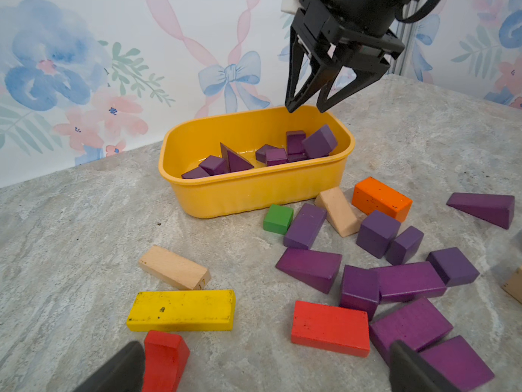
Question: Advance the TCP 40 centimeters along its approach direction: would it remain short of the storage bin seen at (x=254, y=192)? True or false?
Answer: false

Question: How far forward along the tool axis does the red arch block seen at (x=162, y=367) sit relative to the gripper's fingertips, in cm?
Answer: 5.5 centimeters

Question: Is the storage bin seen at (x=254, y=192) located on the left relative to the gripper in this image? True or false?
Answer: true

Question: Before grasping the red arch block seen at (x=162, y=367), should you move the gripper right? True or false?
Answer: false

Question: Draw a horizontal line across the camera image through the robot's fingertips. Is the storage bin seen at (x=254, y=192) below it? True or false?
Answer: false

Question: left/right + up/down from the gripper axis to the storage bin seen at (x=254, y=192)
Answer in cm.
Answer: 1.5 centimeters left, then 3.4 centimeters down

